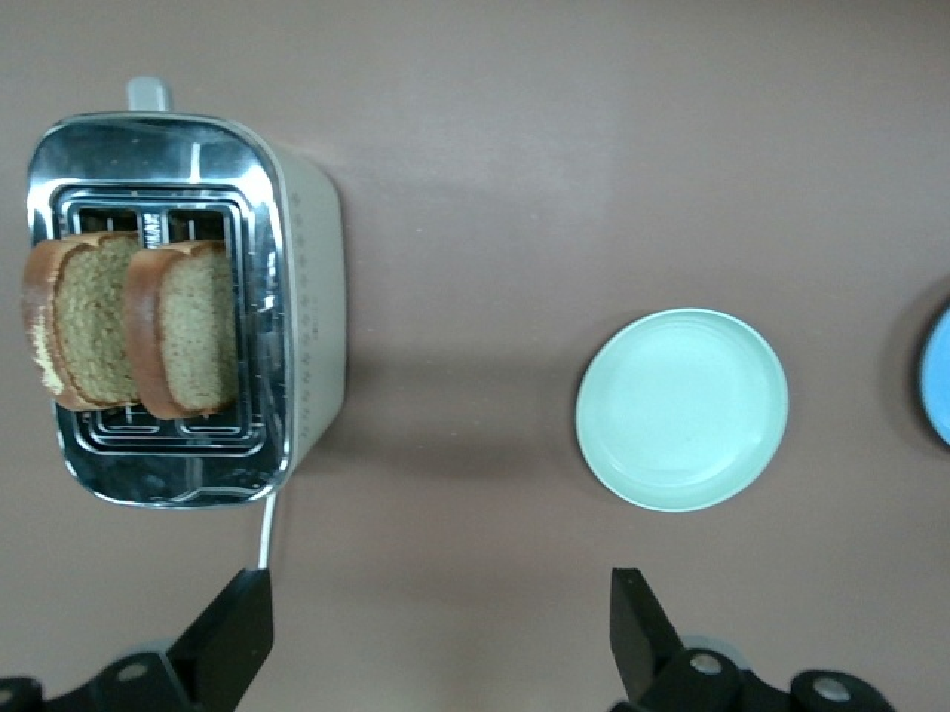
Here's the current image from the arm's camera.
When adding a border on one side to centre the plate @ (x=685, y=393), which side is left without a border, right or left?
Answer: Left.
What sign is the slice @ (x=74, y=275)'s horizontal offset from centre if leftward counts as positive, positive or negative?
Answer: Positive.
